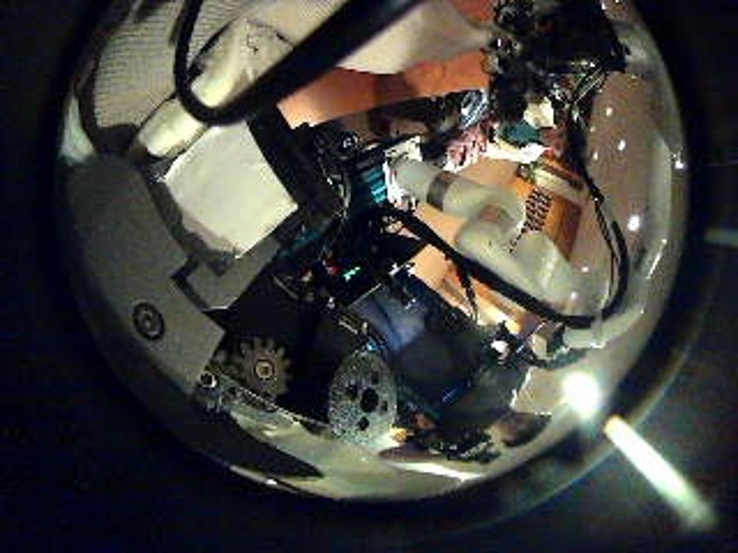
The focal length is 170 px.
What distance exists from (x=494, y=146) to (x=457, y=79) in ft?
2.717

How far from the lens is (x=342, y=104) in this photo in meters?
0.259

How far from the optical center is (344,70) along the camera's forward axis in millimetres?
236

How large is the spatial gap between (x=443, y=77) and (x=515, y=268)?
0.427m

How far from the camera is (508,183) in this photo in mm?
4473

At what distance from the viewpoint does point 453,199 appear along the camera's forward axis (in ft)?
1.071

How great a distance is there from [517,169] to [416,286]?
5772 millimetres

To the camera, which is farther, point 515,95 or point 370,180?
point 370,180

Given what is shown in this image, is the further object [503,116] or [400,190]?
[400,190]

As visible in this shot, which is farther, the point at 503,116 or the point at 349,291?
the point at 349,291

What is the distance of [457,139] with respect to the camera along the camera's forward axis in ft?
2.380

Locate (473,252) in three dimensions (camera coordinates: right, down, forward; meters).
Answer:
(0.169, 0.109, 0.252)

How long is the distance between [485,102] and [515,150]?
0.432 m

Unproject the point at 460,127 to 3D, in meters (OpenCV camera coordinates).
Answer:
(0.421, -0.280, 0.753)

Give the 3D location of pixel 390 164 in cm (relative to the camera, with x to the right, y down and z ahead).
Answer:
(4.8, -5.4, 43.1)

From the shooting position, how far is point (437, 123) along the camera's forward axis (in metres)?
0.706

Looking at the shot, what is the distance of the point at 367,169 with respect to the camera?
1.348 feet

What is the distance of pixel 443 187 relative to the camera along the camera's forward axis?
34.7 cm

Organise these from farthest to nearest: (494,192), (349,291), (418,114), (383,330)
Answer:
(418,114), (383,330), (349,291), (494,192)

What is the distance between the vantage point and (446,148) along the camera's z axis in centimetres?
77.0

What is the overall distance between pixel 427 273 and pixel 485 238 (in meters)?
3.458

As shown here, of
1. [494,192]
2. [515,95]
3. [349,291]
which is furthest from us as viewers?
[349,291]

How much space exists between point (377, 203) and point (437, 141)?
21.75 inches
